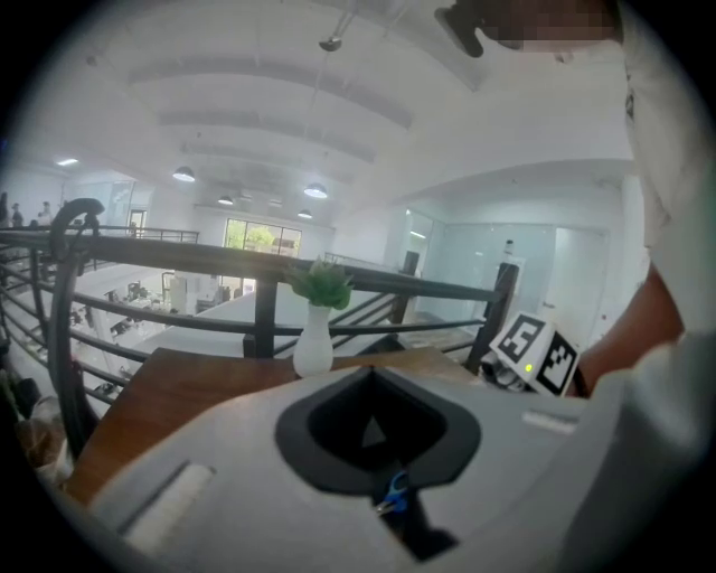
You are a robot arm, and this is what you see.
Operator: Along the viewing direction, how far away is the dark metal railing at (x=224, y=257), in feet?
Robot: 1.3 feet
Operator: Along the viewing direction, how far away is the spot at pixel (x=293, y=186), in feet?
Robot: 15.7 feet
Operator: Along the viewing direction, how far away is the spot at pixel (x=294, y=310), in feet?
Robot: 5.6 feet
